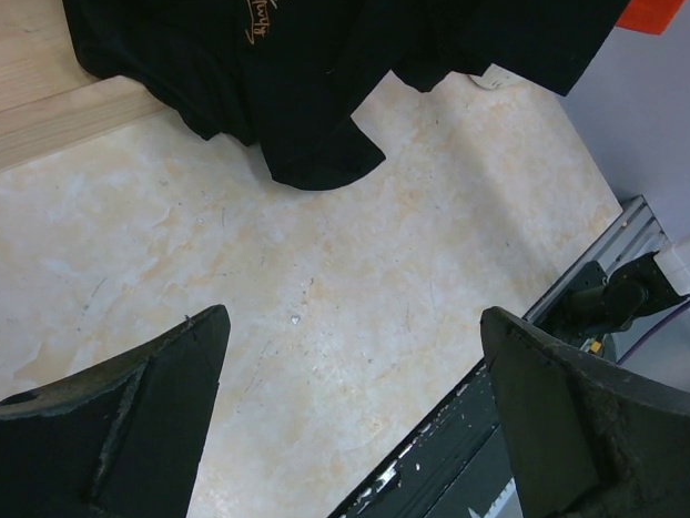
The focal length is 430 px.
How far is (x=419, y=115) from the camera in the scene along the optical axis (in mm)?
565

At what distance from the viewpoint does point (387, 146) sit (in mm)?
528

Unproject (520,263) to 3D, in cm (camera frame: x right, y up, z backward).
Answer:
(23.8, -0.6, -58.1)

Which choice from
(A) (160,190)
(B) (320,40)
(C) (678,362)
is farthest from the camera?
(C) (678,362)

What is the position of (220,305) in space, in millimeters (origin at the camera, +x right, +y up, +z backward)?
(-44, -16, -153)

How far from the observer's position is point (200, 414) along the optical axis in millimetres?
123

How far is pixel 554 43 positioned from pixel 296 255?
291 millimetres

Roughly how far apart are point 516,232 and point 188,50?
453 millimetres

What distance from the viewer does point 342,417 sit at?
0.42m

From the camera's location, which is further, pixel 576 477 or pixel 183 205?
pixel 183 205

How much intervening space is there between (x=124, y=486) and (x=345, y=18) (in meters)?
0.32

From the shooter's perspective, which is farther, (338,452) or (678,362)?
(678,362)

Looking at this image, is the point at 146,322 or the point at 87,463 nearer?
the point at 87,463

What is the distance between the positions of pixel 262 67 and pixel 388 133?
0.661ft

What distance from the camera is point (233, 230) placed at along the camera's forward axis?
0.42m

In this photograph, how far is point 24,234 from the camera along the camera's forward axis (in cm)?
34.4

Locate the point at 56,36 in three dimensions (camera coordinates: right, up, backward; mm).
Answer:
(-256, 198, -386)

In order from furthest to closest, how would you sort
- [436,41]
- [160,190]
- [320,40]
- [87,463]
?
1. [160,190]
2. [320,40]
3. [436,41]
4. [87,463]

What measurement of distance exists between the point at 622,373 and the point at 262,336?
349 millimetres

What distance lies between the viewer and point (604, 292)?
0.52 meters

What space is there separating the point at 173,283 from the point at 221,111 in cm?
16.3

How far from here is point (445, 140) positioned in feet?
1.89

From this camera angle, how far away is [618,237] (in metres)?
0.69
